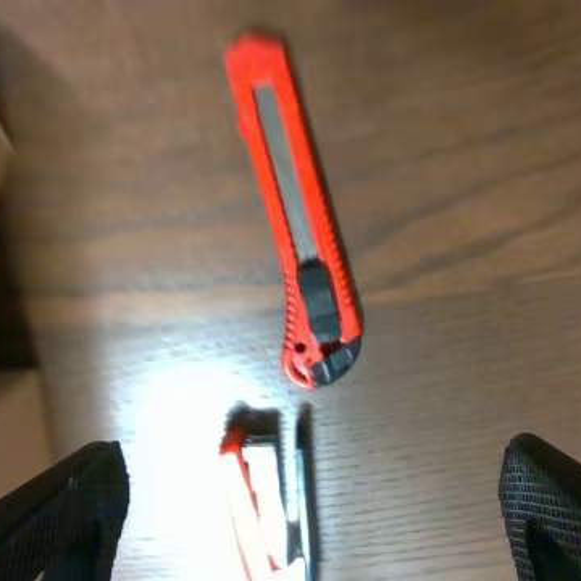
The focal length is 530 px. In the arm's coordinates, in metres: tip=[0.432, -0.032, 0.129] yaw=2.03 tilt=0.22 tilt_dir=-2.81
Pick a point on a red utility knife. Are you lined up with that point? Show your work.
Red utility knife: pixel (321, 312)
Going straight down, the gripper lands at: (304, 306)
Offset right in the picture ~ 0.008 m
Offset up in the picture ~ -0.003 m
Picture right, in the arm's axes = (cos(yaw), sin(yaw)) = (cos(2.03), sin(2.03)) = (-0.443, 0.896)
Picture up, in the arm's axes = (-sin(yaw), cos(yaw)) = (-0.896, -0.443)
Move = offset right * picture right + offset up * picture up = 0.008 * (-0.443, 0.896) + (-0.003) * (-0.896, -0.443) = (-0.001, 0.008) m
New position = tip + move = (0.432, -0.032) + (-0.001, 0.008) = (0.431, -0.024) m
Distance to move = sqrt((-0.001)**2 + 0.008**2) = 0.008 m
Lined up (within 0.02 m)? 0.008 < 0.02, so yes
